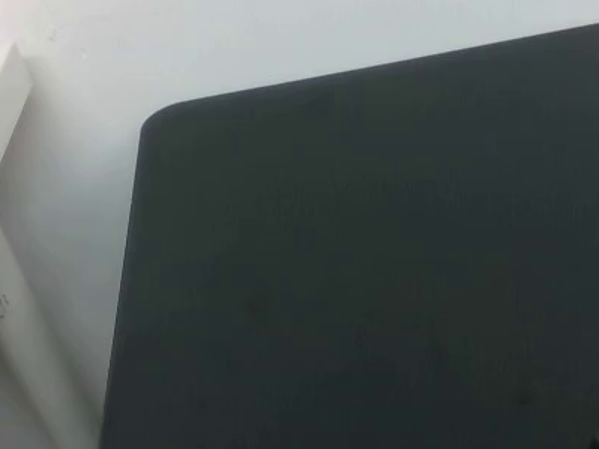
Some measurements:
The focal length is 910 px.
Input: Point (137, 371) is how far from the camera? Use mm.
Output: About 415 mm.
Input: Point (129, 126) is how far from the camera? Use mm.
Output: About 614 mm.
Input: Point (102, 290) is how far from the camera? Use mm.
Output: About 691 mm.
